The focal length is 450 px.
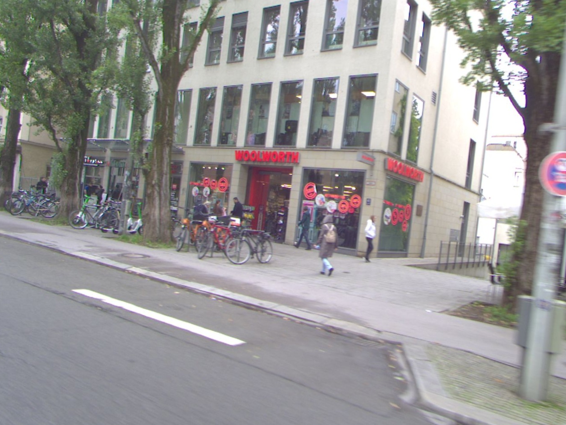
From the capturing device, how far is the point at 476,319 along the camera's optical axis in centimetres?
783

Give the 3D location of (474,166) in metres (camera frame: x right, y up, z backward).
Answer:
(12.49, 2.92, -27.95)

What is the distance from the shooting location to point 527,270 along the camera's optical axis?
7931 millimetres

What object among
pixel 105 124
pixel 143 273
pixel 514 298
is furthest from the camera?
pixel 105 124

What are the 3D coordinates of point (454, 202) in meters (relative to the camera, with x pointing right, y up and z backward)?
(10.09, 0.58, -25.27)

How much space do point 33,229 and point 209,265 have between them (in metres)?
7.47

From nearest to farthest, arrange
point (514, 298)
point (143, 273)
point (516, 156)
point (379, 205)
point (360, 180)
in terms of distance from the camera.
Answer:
point (514, 298)
point (143, 273)
point (379, 205)
point (360, 180)
point (516, 156)

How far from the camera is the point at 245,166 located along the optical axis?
894 inches

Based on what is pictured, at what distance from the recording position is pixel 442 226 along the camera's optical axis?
24.0 metres

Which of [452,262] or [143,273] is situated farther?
[452,262]

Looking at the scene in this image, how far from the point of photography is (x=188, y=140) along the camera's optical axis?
25265mm

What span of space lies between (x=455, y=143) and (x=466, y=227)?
6.12 metres

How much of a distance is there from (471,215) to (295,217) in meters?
14.2

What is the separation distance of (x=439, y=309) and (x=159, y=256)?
7.21 metres

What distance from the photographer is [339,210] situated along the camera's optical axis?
18.6 meters

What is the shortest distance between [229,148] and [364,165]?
7.92m

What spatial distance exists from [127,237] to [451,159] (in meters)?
17.5

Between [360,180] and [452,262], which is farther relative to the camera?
[452,262]

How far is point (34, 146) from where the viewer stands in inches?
1516

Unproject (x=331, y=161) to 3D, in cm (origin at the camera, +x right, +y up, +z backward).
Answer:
(213, 208, -1911)

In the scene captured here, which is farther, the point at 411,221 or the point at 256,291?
the point at 411,221

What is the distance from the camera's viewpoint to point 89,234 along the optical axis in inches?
625

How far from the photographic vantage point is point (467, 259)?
23380 millimetres
